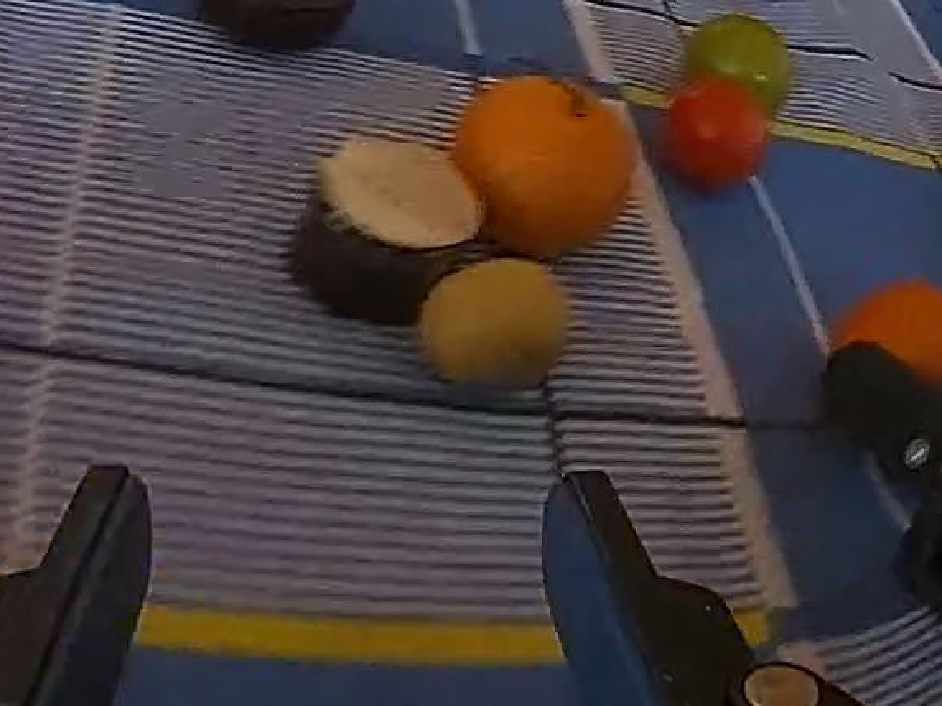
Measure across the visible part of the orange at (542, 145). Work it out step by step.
Physical size ≈ 3.7 cm
Opposite edges: (511, 79), (587, 241)
Size in pixels = √((587 - 511)² + (241 - 79)²) = 179 px
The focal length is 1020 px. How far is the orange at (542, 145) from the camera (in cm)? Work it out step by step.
Distance from the camera = focal length × physical size / size in pixels = 1020 × 3.7 / 179 = 21.1 cm
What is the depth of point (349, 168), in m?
0.183
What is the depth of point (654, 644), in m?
0.081
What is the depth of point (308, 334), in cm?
18.4
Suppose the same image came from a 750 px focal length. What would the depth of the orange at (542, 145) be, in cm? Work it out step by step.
Distance from the camera = focal length × physical size / size in pixels = 750 × 3.7 / 179 = 15.5 cm
